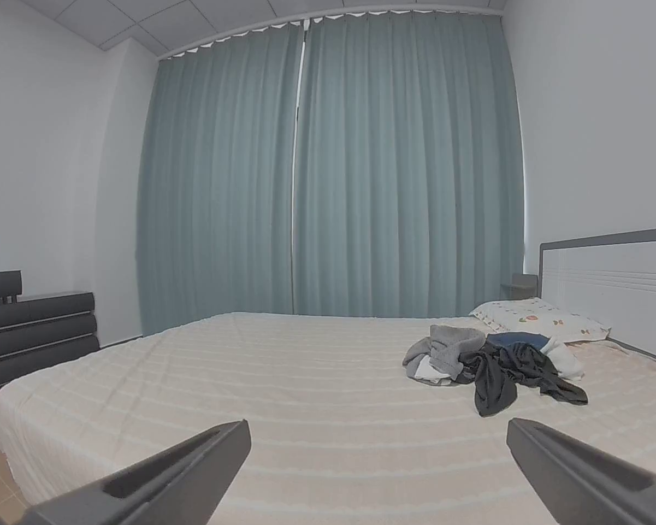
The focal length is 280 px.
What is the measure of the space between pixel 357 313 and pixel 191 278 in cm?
143.4

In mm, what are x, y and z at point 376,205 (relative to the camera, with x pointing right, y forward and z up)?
(335, 1968, 409)

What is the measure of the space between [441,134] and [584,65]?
106.8cm

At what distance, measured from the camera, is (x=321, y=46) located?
208.1 centimetres

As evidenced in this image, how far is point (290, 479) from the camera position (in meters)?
0.359

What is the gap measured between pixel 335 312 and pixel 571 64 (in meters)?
2.137

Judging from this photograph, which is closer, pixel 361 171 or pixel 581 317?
pixel 581 317

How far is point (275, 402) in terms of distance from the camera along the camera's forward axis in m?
0.615

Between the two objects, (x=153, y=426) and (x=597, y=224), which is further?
(x=597, y=224)

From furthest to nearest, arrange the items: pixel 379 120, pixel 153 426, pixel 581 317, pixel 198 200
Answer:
pixel 198 200 → pixel 379 120 → pixel 581 317 → pixel 153 426

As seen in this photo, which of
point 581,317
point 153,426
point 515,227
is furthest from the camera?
point 515,227

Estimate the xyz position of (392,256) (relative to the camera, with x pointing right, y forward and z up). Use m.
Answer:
(0.446, 1.941, 0.046)

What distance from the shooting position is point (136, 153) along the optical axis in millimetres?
2450

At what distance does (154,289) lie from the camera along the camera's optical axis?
2456mm

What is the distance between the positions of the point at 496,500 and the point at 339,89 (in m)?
2.440

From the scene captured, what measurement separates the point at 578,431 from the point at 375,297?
5.352ft

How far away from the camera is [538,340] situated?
672mm

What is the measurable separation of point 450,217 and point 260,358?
1.558m

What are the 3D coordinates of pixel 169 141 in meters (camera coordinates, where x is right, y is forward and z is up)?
(-1.493, 2.428, 1.129)

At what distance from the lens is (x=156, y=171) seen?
2.458 m

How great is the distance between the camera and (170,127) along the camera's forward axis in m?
2.431

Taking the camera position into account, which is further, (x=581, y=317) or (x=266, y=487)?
(x=581, y=317)

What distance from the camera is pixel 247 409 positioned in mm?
578
